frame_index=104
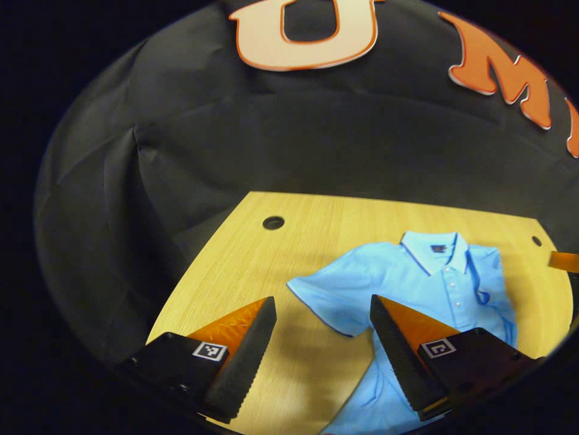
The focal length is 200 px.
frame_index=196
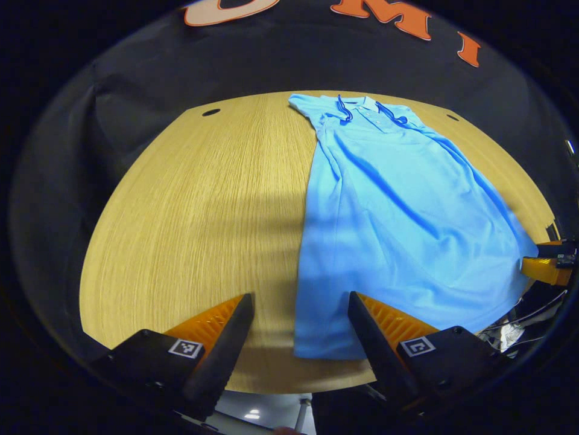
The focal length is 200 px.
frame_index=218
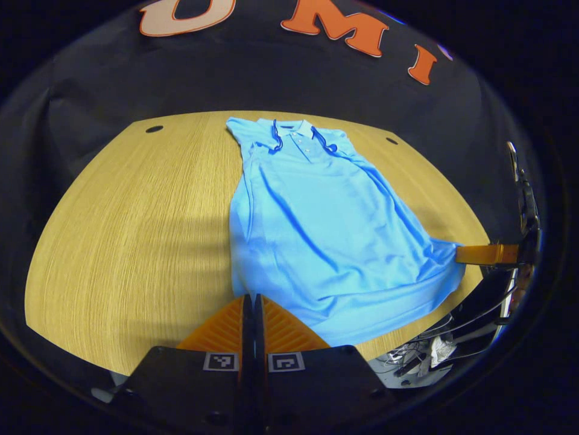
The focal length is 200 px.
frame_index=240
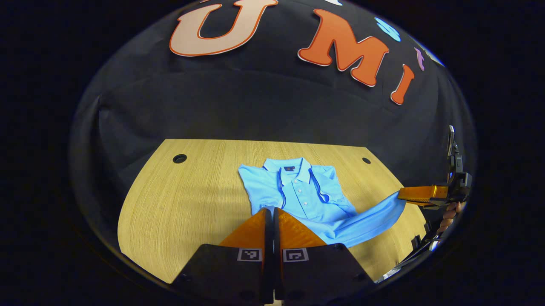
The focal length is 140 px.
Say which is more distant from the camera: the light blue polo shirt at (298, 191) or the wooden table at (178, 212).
light blue polo shirt
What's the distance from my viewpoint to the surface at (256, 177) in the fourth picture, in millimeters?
406
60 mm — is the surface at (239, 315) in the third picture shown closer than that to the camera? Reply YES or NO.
NO.
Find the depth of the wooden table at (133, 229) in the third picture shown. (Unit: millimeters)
209
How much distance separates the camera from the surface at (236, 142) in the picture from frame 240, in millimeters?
565
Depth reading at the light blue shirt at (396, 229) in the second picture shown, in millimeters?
182
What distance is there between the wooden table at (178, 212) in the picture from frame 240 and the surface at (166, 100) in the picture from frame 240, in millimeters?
408
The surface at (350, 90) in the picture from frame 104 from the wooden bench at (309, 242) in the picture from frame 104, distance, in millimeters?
358
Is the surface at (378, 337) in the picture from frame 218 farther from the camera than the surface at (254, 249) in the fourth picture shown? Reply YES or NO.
YES.
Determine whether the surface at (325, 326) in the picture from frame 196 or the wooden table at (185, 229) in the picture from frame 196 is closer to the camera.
surface at (325, 326) in the picture from frame 196
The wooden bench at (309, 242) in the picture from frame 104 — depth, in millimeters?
405
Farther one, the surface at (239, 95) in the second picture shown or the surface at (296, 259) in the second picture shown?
surface at (239, 95) in the second picture shown
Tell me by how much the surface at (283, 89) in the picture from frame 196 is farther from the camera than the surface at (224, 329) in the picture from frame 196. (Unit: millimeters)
424
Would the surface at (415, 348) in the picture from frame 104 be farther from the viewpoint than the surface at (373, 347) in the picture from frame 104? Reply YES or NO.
NO.
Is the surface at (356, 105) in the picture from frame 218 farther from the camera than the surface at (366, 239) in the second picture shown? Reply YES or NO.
YES.
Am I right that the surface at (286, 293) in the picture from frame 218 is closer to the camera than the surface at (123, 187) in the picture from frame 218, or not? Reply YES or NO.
YES.
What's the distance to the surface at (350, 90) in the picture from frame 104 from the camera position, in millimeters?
272
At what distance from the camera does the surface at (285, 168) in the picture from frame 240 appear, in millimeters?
470
